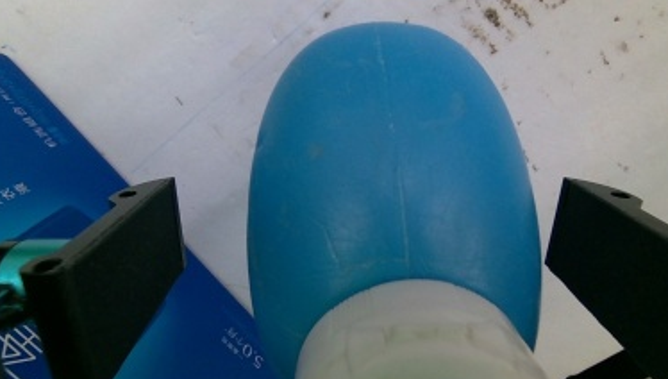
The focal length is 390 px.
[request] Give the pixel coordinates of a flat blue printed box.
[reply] (x=13, y=149)
